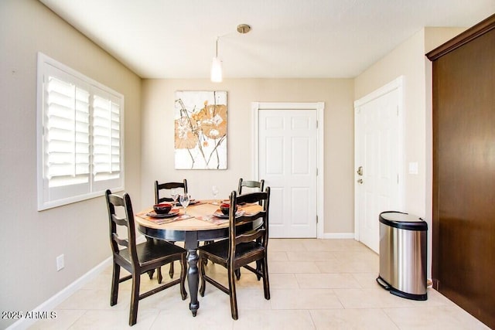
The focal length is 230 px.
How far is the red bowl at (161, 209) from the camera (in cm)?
195.3
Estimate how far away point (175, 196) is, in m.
2.363
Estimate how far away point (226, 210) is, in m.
1.960
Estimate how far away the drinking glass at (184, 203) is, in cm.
199.5
